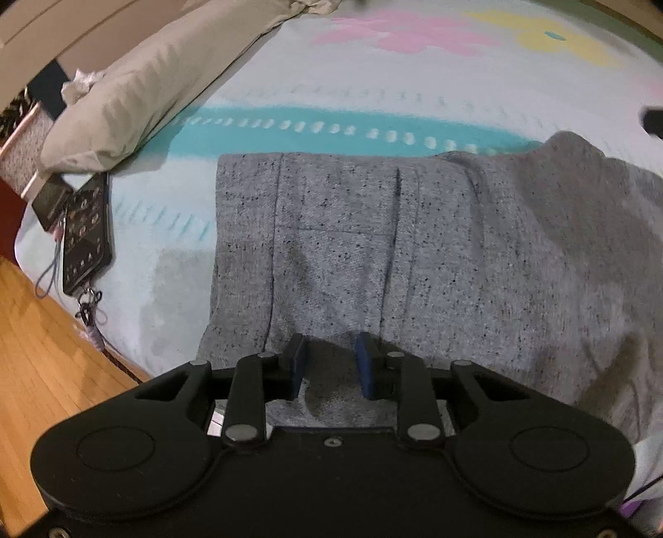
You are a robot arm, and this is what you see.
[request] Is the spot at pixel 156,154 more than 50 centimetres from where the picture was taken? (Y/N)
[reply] N
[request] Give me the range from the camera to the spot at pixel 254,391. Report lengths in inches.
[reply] 3.0 inches from the camera.
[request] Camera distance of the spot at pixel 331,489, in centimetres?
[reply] 4.6 centimetres.
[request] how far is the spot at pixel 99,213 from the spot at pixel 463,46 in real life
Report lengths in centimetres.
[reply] That's roughly 54.0 centimetres.
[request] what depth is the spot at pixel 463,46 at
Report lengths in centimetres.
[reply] 34.6 centimetres or so.
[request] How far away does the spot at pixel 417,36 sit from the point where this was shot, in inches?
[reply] That's 14.6 inches.
